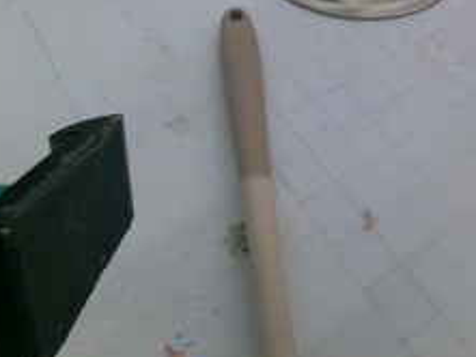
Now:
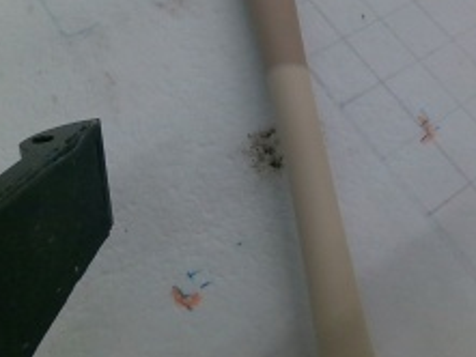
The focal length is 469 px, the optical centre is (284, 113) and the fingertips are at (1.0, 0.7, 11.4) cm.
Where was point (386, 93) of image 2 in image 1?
[338, 191]
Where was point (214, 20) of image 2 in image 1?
[207, 135]
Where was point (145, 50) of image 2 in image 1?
[155, 161]
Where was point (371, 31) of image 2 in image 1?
[329, 140]
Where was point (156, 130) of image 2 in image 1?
[159, 224]
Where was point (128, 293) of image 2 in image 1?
[133, 349]
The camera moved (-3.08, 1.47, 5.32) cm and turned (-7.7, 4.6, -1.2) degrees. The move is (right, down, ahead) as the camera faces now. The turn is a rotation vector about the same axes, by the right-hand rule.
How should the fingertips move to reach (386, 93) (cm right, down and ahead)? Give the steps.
Match in image 1: (338, 191)
Lens distortion: small
With the camera's turn undone = (338, 191) rotated by (7.7, -4.6, 1.2) degrees = (299, 128)
Parallax in x = 299 - 386 = -87 px
Pixels from centre = 299 - 284 = 15 px
Depth = (focal length * move right - pixels from centre * move ahead) / parallax = (469 * (-3.08) - 15 * 5.32) / (-87) = (-1444.52 - 79.8) / (-87) = -1524.32 / (-87) = 17.5 cm
Right of the camera = (x - centre x) * depth / focal length = (386 - 284) * 17.5 / 469 = 3.8 cm
Down from the camera = (y - centre y) * depth / focal length = (93 - 113) * 17.5 / 469 = -0.7 cm
Offset = (right, down, depth) - fingertips = (3.8, -0.7, 17.5) - (1.0, 0.7, 11.4) = (2.8, -1.4, 6.1) cm
Between the fingers? no
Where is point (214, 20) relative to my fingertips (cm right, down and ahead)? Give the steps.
Match in image 1: (207, 135)
Lens distortion: small
With the camera's turn undone = (207, 135) rotated by (7.7, -4.6, 1.2) degrees = (168, 70)
Parallax in y = 70 - 20 = 50 px
Pixels from centre = 70 - 113 = -43 px
Depth = (focal length * move down - pixels from centre * move ahead) / parallax = (469 * 1.47 - (-43) * 5.32) / 50 = (689.43 - (-228.76)) / 50 = 918.19 / 50 = 18.4 cm
Right of the camera = (x - centre x) * depth / focal length = (214 - 284) * 18.4 / 469 = -2.7 cm
Down from the camera = (y - centre y) * depth / focal length = (20 - 113) * 18.4 / 469 = -3.6 cm
Offset = (right, down, depth) - fingertips = (-2.7, -3.6, 18.4) - (1.0, 0.7, 11.4) = (-3.7, -4.3, 7.0) cm
Between the fingers? no
